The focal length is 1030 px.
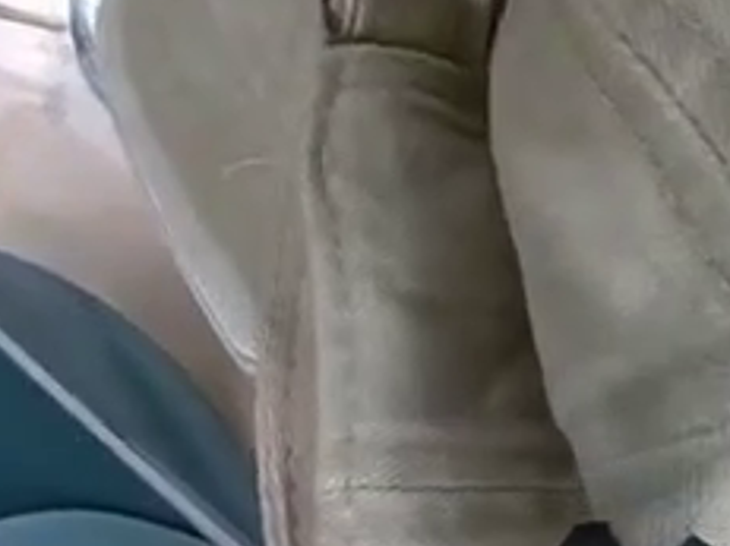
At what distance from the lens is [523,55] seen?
11.0cm

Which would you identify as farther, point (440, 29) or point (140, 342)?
point (140, 342)

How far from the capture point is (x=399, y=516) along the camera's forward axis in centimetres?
12.0

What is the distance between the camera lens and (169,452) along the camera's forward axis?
0.236 meters

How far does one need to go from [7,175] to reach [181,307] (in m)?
0.059

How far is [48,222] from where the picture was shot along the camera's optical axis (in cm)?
26.7

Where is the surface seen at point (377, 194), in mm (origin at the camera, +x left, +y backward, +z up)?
(-2, -128, 9)

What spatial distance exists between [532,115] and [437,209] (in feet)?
0.074

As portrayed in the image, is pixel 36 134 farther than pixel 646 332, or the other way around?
pixel 36 134

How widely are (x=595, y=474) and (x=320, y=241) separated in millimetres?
46

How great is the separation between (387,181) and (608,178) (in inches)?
1.42

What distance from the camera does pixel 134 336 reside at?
0.236 m

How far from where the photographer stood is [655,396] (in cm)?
9.7

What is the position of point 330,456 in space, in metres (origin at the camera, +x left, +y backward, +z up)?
(0.004, -0.121, -0.022)

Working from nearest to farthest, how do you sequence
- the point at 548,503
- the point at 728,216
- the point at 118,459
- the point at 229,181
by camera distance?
the point at 728,216
the point at 548,503
the point at 229,181
the point at 118,459

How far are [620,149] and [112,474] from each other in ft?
0.572

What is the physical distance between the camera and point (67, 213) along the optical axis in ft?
0.869

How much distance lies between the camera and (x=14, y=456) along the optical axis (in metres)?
0.242

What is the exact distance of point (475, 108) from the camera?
129 mm

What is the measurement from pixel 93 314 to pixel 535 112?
150mm

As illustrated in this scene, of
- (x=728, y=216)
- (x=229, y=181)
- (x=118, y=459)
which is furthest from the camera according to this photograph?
(x=118, y=459)

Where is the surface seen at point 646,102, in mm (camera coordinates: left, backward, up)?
(-26, -94, 16)

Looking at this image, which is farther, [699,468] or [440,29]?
[440,29]
